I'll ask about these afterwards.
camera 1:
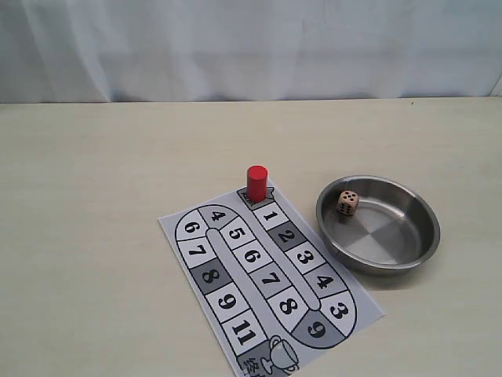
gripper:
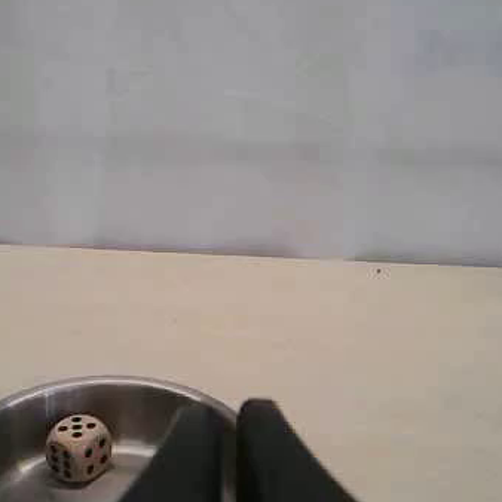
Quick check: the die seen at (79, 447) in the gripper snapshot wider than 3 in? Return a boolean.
false

